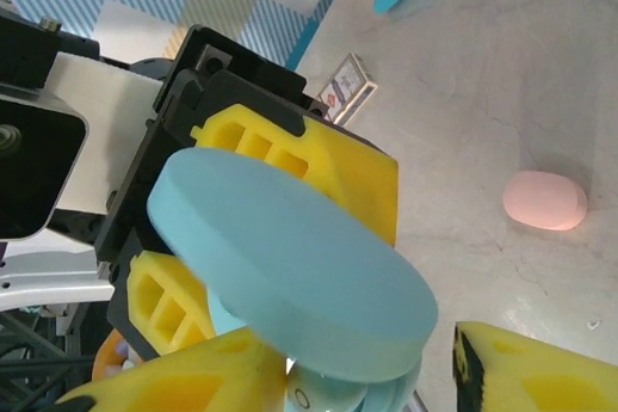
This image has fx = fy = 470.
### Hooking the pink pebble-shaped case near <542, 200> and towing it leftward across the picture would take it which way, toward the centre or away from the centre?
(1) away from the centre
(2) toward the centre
2

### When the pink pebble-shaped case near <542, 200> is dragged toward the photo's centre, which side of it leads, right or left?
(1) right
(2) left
2

